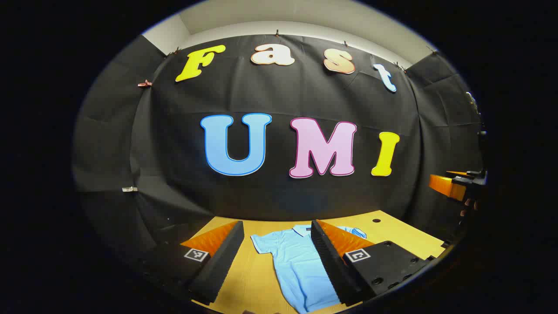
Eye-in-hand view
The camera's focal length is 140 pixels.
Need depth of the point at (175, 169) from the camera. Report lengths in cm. 56.1
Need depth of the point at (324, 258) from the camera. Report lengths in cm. 7.9
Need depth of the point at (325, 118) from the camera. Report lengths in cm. 61.4
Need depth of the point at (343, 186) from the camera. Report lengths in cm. 67.2
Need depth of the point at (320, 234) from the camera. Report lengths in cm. 10.8
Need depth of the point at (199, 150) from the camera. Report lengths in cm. 56.2
